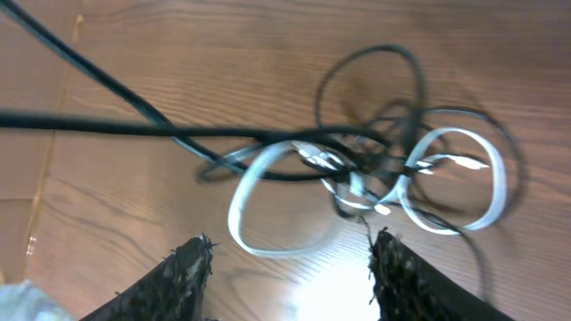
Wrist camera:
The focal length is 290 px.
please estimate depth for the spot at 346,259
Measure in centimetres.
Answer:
36 centimetres
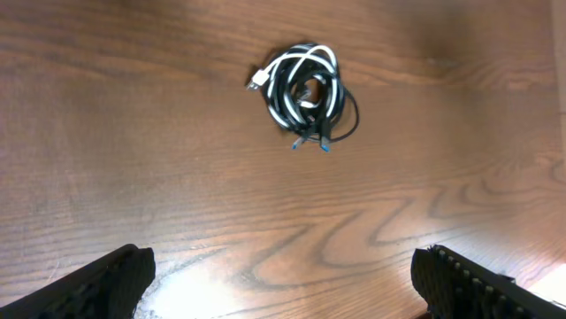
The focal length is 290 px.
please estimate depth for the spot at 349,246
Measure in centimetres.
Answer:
39 centimetres
